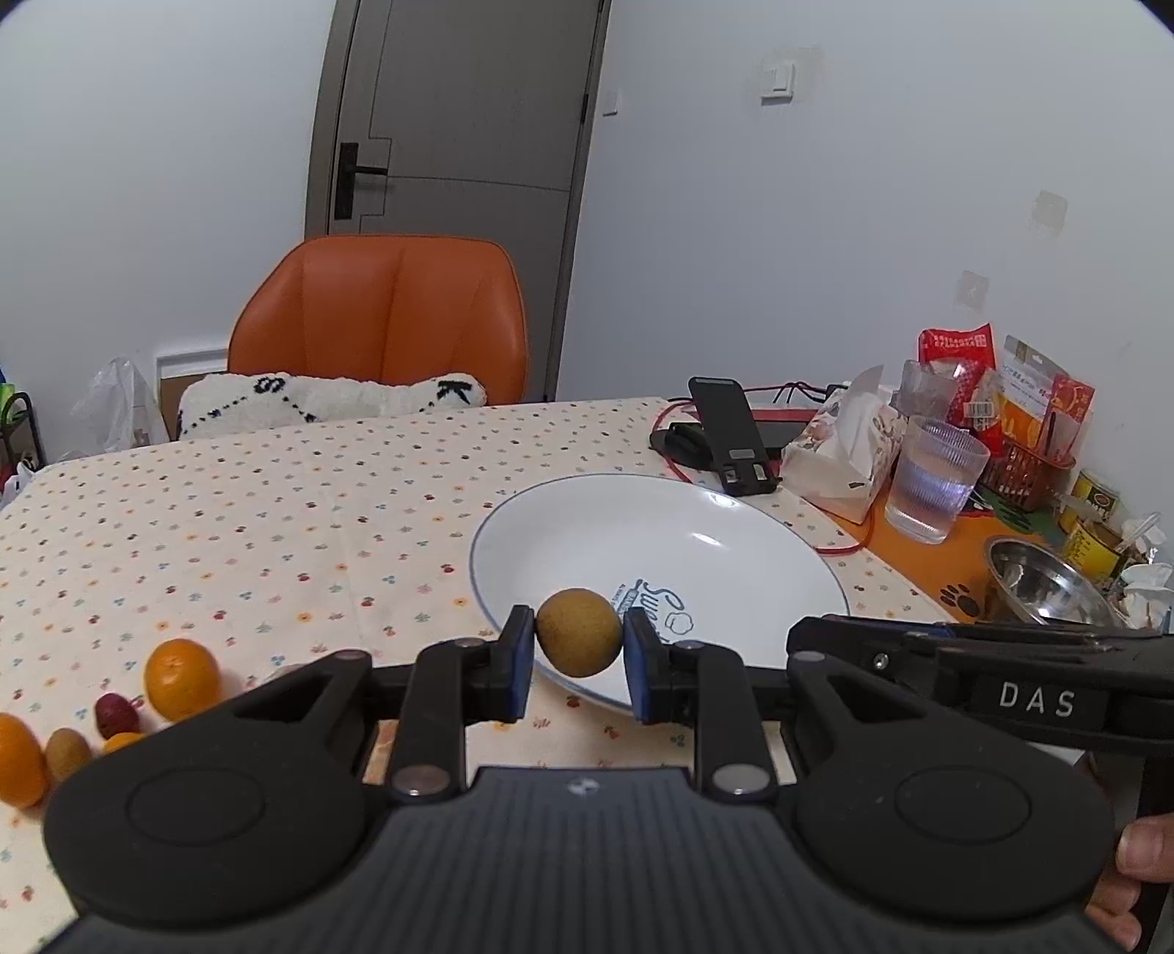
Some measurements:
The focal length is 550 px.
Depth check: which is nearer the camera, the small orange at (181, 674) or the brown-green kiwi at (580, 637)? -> brown-green kiwi
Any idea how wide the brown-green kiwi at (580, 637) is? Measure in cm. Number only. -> 2.2
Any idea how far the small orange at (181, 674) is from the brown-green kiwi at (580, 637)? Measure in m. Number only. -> 0.176
